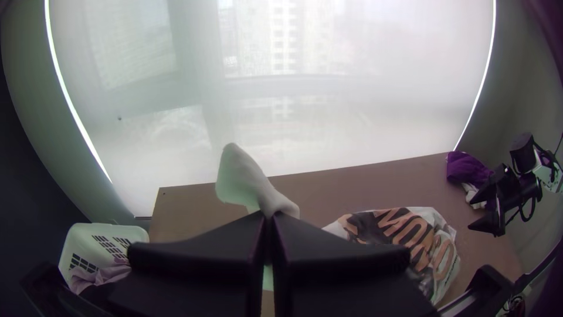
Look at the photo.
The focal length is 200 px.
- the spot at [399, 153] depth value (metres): 0.797
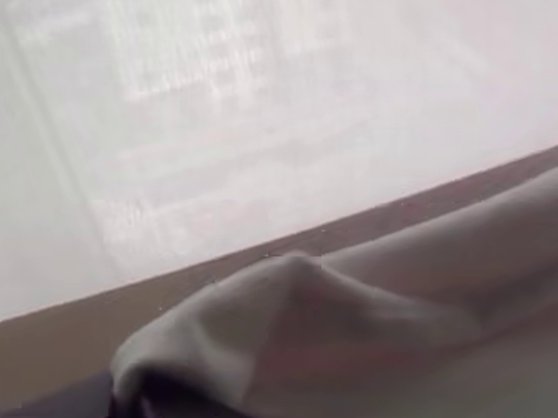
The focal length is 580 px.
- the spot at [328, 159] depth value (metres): 0.447
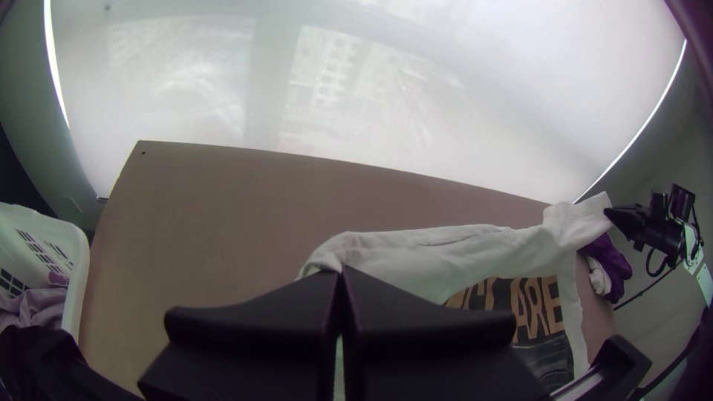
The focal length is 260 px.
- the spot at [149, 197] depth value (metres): 0.248
